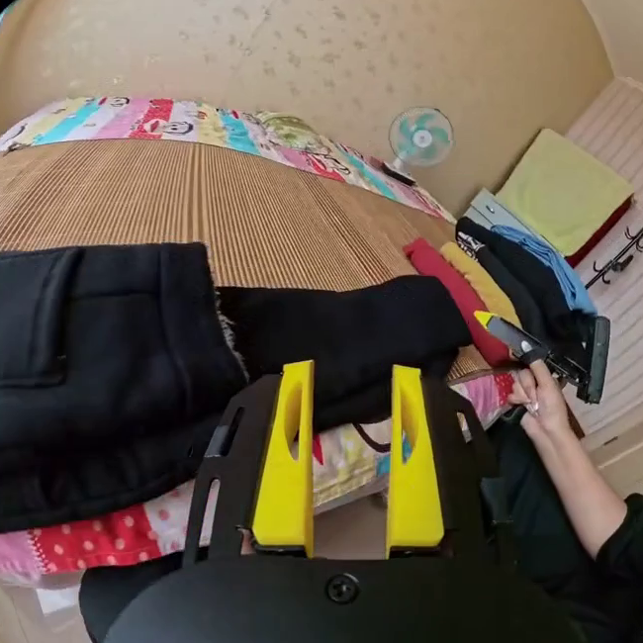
how far away is the surface at (222, 338) from the camera in this shot
(in m) about 0.22 m
how far away is the surface at (516, 233) from the camera in this shot
(in m) about 0.60 m
how far away is the surface at (155, 439) from the camera in this shot
(in m) about 0.17 m
how far away is the surface at (353, 134) from the camera in this shot
(in m) about 1.56 m
how far away is the surface at (245, 180) from the camera in this shot
(in m) about 0.68 m
how far away is the surface at (435, 588) from the camera in this shot
(in m) about 0.03 m
Depth reading at the surface at (313, 341)? (in m) about 0.32 m
What is the Euclidean distance between the surface at (353, 134) and the surface at (435, 588)? (in m) about 1.96 m
